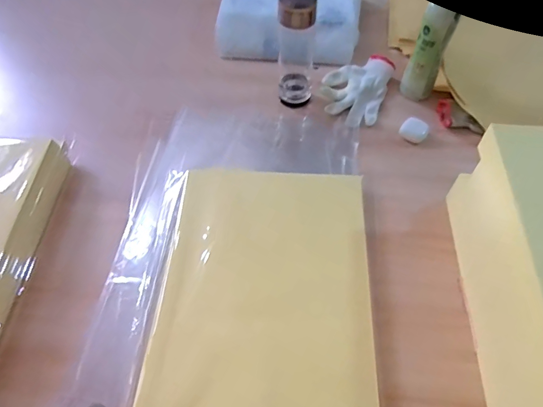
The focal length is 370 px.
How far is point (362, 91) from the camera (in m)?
0.723
